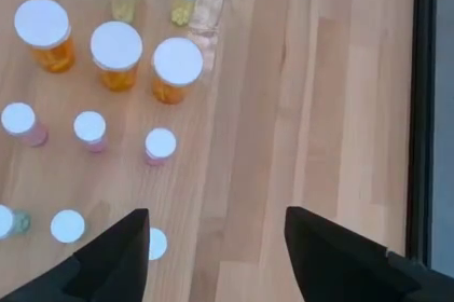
Centering the tool tip on the small white-capped bottle at column 87, row 124 calls for a sideways translation of 10 cm left.
The distance separating the pink bottle at column 21, row 124 from the fingertips is 24 cm.
